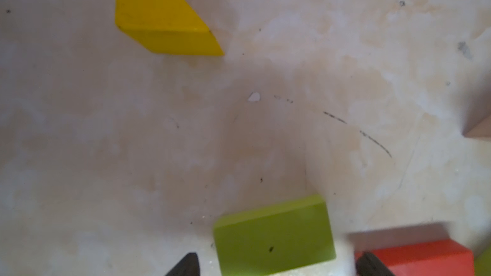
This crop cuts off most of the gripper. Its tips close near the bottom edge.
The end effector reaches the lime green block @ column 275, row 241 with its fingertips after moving 0.1 inches left, 0.0 inches up and 0.5 inches forward.
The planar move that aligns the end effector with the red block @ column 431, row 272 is 3.3 inches right and 0.8 inches down.
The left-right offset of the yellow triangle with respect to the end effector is 2.1 inches left.
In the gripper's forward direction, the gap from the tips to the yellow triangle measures 1.8 inches.
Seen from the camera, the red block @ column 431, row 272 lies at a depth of 4.5 inches.
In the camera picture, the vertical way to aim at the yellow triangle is up.
